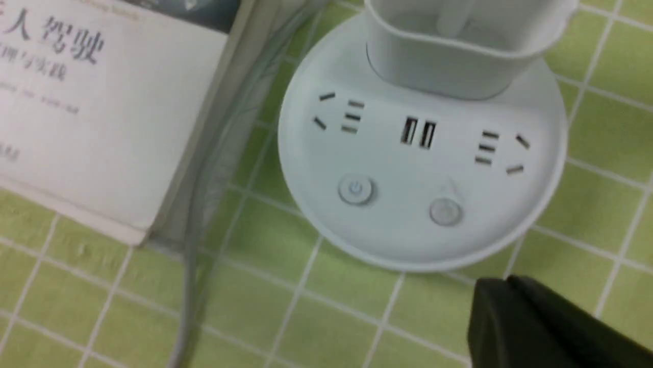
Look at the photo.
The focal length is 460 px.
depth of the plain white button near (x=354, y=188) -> 21.1 centimeters
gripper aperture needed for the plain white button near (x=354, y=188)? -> 1.5 centimeters
